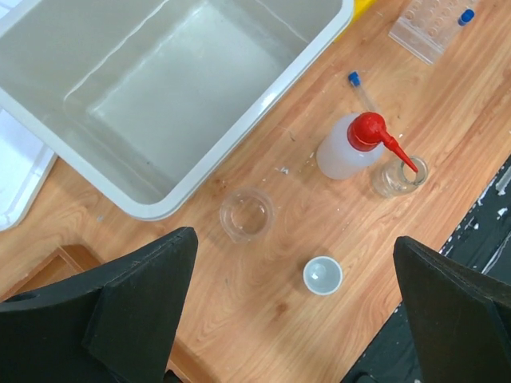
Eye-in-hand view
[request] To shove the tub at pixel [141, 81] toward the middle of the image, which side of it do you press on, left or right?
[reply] left
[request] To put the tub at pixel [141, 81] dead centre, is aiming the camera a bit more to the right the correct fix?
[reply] no
